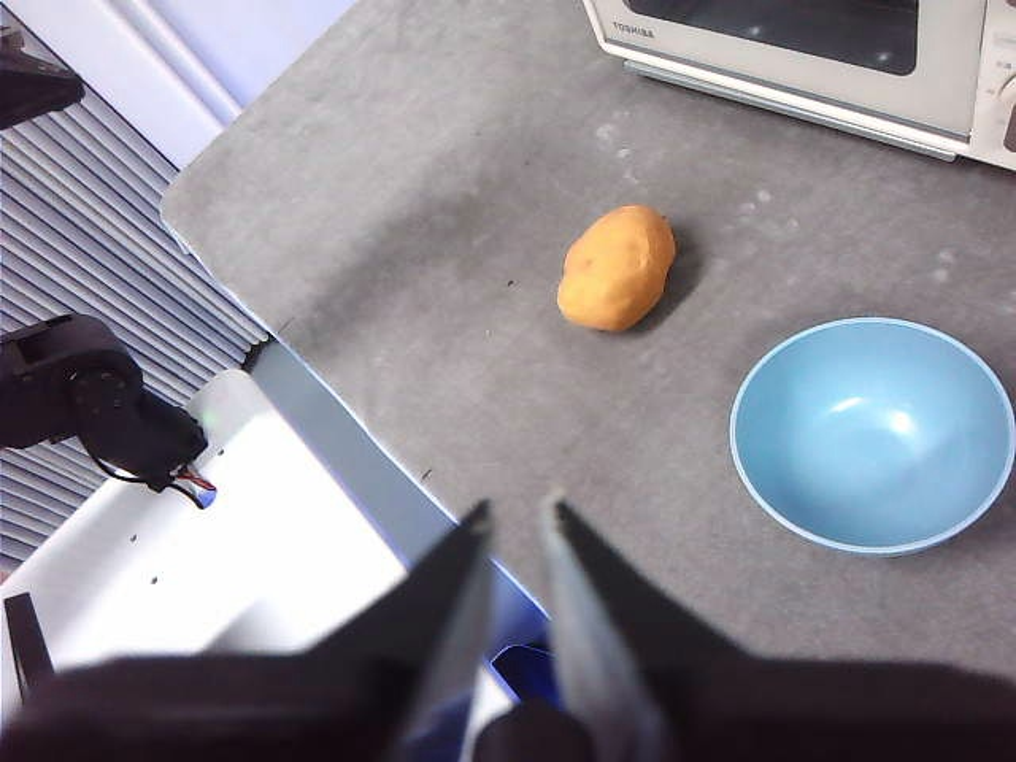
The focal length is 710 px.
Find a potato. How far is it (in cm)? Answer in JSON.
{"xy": [619, 261], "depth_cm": 44.5}
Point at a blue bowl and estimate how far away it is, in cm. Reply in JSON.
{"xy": [873, 432], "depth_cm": 38.6}
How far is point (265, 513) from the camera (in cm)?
52.4
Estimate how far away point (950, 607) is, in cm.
34.0
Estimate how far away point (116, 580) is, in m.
0.546
